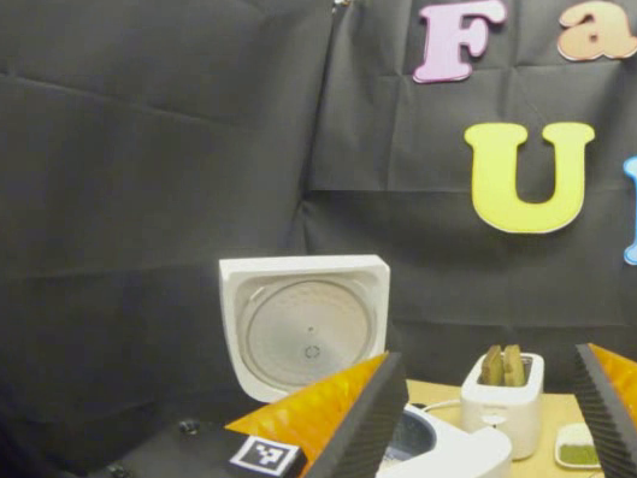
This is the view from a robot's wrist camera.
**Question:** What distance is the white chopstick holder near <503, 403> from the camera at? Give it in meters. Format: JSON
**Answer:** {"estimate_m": 0.529}

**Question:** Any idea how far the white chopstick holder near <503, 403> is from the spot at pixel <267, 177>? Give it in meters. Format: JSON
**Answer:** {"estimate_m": 0.946}

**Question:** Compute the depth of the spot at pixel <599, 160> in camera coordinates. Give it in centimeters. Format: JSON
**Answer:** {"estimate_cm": 76.0}

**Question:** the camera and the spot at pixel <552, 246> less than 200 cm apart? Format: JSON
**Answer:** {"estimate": true}

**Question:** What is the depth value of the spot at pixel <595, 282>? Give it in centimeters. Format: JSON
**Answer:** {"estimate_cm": 77.5}

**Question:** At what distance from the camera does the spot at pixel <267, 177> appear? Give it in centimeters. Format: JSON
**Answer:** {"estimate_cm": 118.7}

